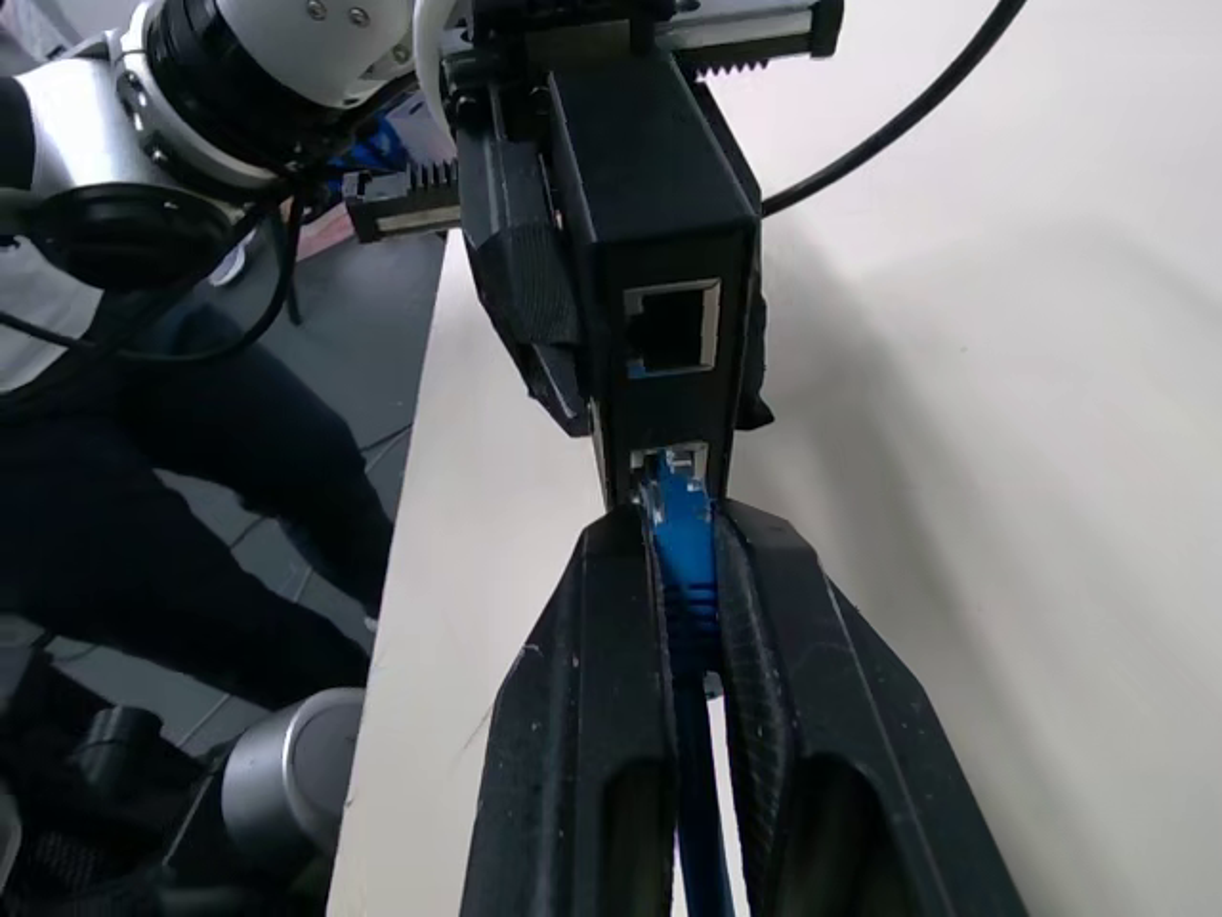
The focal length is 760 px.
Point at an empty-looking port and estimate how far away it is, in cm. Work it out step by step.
Pixel: (669, 319)
Endpoints: (628, 331), (717, 327)
Apparent size = sqrt((717 - 628)^2 + (331 - 327)^2) = 89 px
Actual size: about 1.2 cm
Depth = focal length * actual size / apparent size = 760 * 1.2 / 89 = 10.2 cm
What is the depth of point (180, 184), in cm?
25.3
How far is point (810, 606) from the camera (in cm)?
7.0
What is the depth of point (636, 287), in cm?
9.2
